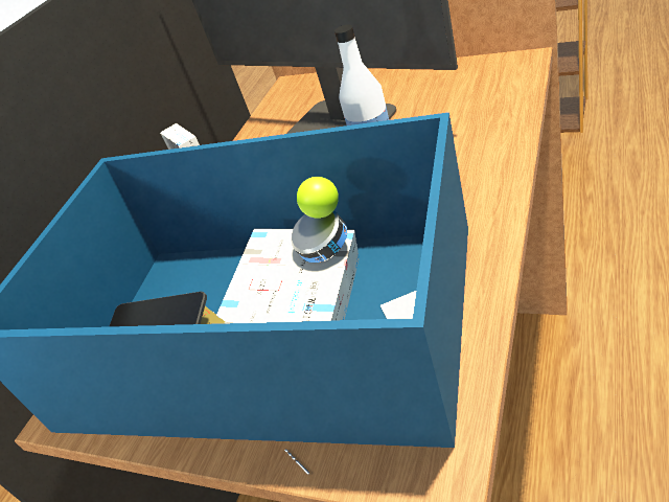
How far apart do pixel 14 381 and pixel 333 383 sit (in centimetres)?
45.9

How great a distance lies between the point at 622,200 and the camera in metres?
2.293

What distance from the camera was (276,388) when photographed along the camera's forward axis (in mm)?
729

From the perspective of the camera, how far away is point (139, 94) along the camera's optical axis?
1.394 metres

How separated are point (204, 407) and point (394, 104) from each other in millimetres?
863

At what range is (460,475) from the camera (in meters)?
0.714

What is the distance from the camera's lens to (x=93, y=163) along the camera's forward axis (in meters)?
1.272

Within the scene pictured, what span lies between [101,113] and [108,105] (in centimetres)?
2.7

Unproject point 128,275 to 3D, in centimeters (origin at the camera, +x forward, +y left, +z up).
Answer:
(110.7, 36.8, -4.4)

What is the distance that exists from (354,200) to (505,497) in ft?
3.310

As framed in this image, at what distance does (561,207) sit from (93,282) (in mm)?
1231

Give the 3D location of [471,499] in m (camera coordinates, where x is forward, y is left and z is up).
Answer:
(0.690, -0.153, -0.276)

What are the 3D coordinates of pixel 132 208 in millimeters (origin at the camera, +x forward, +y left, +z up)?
(1130, 368, 77)

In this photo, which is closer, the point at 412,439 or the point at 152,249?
the point at 412,439

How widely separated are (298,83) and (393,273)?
31.92 inches

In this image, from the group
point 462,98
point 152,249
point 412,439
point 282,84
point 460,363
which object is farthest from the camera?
point 282,84

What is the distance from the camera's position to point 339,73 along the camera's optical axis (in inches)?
51.55

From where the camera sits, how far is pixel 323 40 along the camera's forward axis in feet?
4.106

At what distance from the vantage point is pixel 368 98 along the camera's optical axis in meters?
1.050

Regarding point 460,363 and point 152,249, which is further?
point 152,249

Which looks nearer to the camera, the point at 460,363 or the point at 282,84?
the point at 460,363

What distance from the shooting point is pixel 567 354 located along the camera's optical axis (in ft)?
6.127

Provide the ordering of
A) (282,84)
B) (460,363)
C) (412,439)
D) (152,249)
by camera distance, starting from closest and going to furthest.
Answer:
1. (412,439)
2. (460,363)
3. (152,249)
4. (282,84)
